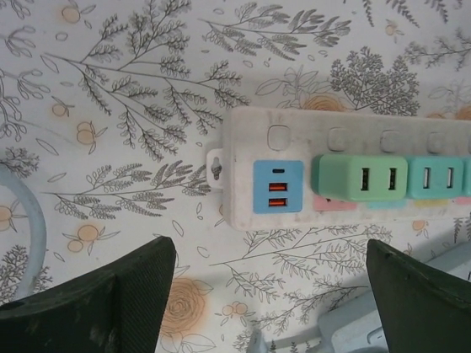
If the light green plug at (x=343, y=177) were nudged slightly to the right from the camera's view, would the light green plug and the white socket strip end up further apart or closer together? Further apart
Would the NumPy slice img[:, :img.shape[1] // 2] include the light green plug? No
